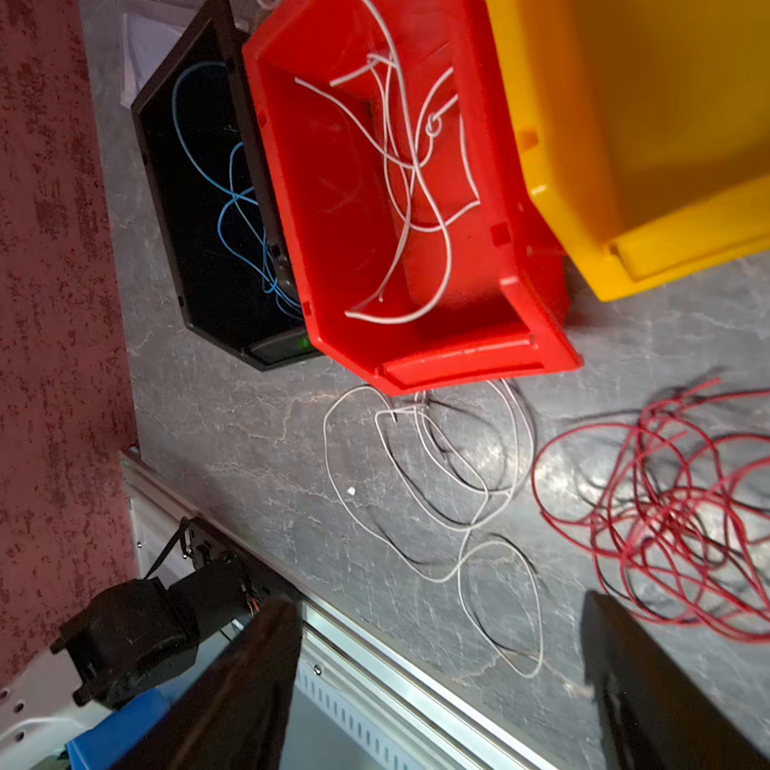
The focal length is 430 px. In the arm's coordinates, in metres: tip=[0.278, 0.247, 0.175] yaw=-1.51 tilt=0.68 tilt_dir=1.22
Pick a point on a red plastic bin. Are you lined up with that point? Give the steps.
Red plastic bin: pixel (328, 196)
Where the gripper would land if lowered straight down: (622, 430)
Error right in the picture ≈ -0.147 m
Error up in the picture ≈ 0.109 m
Picture right, in the arm's axes = (cos(yaw), sin(yaw)) = (cos(-1.51), sin(-1.51)) = (0.061, -0.998)
Picture up, in the arm's axes = (-sin(yaw), cos(yaw)) = (0.998, 0.061)
Move = error right × picture right + error up × picture up = -0.147 × (0.061, -0.998) + 0.109 × (0.998, 0.061) = (0.100, 0.153) m
Goal = tip + move = (0.278, 0.247) + (0.100, 0.153) = (0.378, 0.400) m
Length of the move = √(0.100² + 0.153²) = 0.183 m
Lined up (within 0.02 m)? 0.183 ≥ 0.02, so no
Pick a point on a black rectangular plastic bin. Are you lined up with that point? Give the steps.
Black rectangular plastic bin: pixel (230, 311)
Where the gripper would land if lowered straight down: (622, 430)
Error right in the picture ≈ -0.263 m
Error up in the picture ≈ 0.046 m
Picture right, in the arm's axes = (cos(yaw), sin(yaw)) = (cos(-1.51), sin(-1.51)) = (0.061, -0.998)
Picture up, in the arm's axes = (-sin(yaw), cos(yaw)) = (0.998, 0.061)
Move = error right × picture right + error up × picture up = -0.263 × (0.061, -0.998) + 0.046 × (0.998, 0.061) = (0.030, 0.265) m
Goal = tip + move = (0.278, 0.247) + (0.030, 0.265) = (0.308, 0.512) m
Length of the move = √(0.030² + 0.265²) = 0.267 m
Lined up (within 0.02 m)? 0.267 ≥ 0.02, so no
